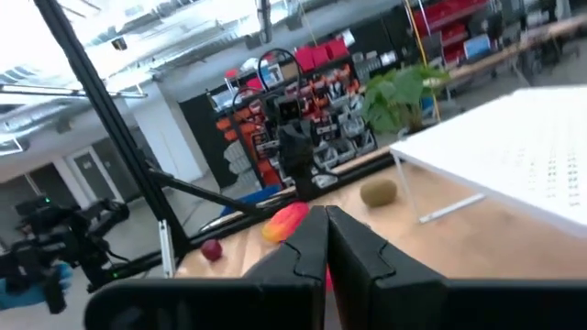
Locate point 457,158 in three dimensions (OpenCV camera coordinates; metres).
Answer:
(0.171, -0.009, 0.311)

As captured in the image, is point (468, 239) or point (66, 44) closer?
point (468, 239)

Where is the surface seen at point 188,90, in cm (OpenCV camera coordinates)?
(-175.5, -126.1, 486.0)

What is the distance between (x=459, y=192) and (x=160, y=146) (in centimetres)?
523.2

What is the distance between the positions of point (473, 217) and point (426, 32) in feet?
17.073

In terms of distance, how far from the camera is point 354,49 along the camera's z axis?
4.715 metres

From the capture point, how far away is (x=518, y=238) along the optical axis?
1.173ft

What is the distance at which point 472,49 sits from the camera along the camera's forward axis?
2535 mm

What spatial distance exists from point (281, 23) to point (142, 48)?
210.2 cm

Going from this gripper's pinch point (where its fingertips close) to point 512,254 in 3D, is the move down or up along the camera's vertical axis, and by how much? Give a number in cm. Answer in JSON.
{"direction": "down", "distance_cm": 8.3}

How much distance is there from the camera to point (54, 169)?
4.691 m

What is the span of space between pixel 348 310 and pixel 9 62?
5134mm

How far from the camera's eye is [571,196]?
0.612 ft

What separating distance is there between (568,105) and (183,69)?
519.2cm

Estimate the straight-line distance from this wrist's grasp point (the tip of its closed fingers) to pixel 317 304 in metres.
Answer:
0.072

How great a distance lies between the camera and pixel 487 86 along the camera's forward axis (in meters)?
3.499

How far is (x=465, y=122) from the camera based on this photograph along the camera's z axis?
0.409m

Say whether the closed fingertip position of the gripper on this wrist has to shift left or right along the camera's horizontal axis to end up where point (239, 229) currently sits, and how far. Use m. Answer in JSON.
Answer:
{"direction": "left", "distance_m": 0.154}

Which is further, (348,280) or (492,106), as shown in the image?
(492,106)

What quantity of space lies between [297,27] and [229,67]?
4.143 ft

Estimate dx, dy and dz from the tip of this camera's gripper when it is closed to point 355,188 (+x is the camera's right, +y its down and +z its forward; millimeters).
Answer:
(136, 34, 612)

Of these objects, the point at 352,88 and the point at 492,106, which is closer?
the point at 492,106

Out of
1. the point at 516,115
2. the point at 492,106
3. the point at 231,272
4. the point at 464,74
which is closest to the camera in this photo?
the point at 516,115

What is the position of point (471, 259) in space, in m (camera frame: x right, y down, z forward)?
(0.215, 0.113, 0.357)

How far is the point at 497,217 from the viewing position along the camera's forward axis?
1.348ft

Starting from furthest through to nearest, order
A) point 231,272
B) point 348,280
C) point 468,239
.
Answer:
point 231,272
point 468,239
point 348,280

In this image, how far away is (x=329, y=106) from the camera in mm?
2417
